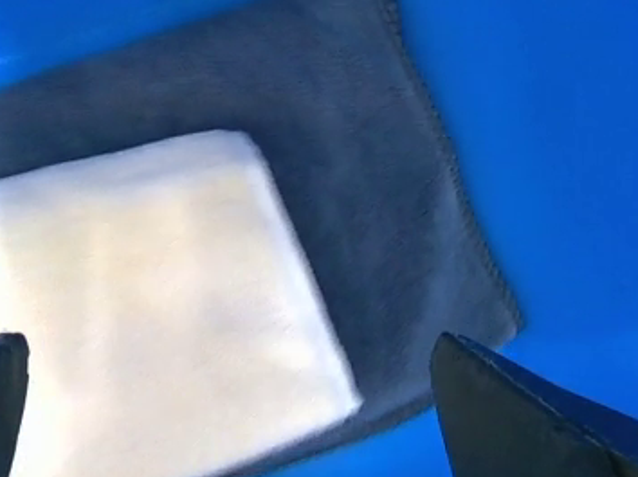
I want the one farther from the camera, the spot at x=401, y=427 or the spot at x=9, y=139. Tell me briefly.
The spot at x=401, y=427 is deeper.
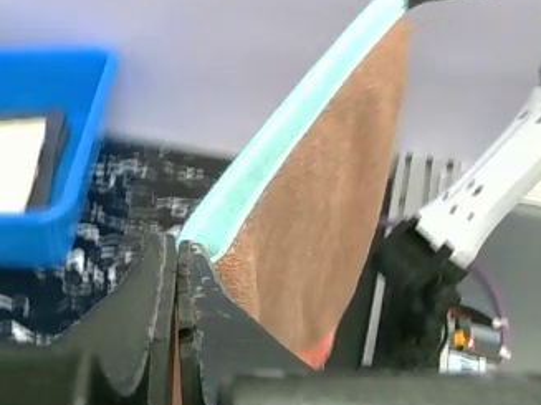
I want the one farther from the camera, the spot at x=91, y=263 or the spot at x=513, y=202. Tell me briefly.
The spot at x=91, y=263 is deeper.
